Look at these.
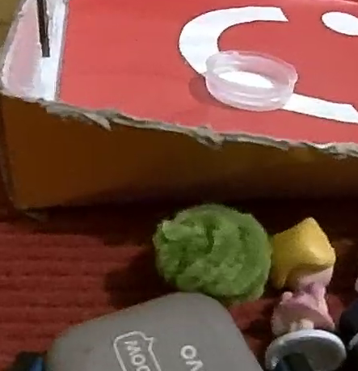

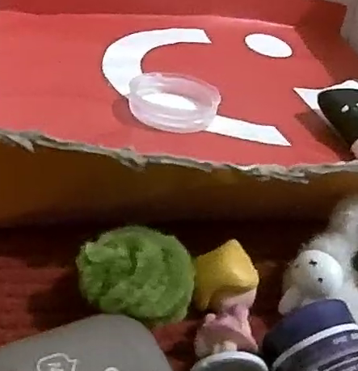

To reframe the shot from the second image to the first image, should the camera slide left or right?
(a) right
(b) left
b
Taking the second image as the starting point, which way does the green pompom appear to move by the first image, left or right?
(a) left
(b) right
b
